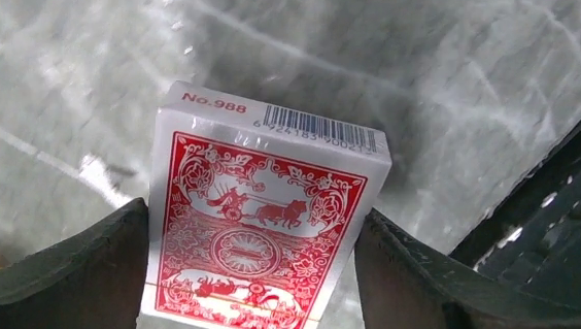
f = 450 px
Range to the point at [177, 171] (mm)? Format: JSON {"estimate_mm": 122}
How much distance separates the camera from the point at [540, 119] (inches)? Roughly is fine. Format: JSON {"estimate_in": 6}
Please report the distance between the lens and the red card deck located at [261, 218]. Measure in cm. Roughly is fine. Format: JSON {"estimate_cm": 13}
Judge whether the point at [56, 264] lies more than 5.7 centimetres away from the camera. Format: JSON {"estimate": true}
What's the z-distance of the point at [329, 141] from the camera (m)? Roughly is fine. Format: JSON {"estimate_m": 0.12}
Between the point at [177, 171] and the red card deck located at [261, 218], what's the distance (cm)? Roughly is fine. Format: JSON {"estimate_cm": 3}
